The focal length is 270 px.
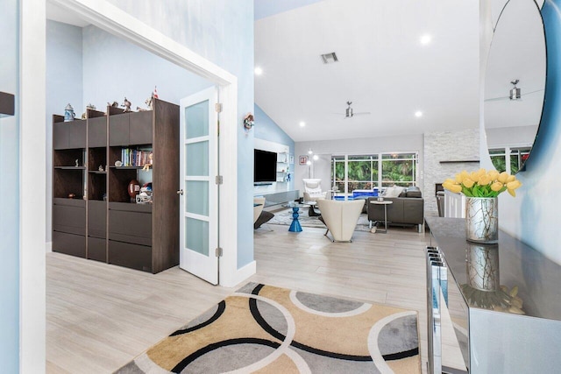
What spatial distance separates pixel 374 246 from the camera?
4242 millimetres

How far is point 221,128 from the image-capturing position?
2689 millimetres

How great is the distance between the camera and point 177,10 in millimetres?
2021

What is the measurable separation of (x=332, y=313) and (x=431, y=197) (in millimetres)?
8129

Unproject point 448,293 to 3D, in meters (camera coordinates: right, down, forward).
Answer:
(0.49, 0.31, 0.79)

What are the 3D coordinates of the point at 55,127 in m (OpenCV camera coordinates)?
(-3.32, -0.88, 3.99)

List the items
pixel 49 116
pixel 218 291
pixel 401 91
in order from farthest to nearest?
pixel 401 91
pixel 49 116
pixel 218 291

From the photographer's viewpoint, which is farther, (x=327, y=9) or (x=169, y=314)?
(x=327, y=9)

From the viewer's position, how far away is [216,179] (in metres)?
2.71

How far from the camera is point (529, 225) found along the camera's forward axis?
1.13 meters

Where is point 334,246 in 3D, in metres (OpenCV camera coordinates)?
(0.84, 0.93, 4.23)

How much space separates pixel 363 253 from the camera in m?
3.85

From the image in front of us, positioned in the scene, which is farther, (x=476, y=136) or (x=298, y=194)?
(x=298, y=194)

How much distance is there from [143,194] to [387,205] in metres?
4.43

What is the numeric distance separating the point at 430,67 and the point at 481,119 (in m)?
4.70

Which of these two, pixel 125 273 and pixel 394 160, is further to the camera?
pixel 394 160

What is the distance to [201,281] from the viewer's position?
112 inches

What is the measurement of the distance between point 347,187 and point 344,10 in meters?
6.89

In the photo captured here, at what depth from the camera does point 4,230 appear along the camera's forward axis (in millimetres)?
1159

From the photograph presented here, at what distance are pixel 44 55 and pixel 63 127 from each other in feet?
11.0

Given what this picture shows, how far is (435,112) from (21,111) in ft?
27.9

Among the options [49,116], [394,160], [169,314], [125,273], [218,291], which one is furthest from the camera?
[394,160]

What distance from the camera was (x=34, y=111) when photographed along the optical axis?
122cm
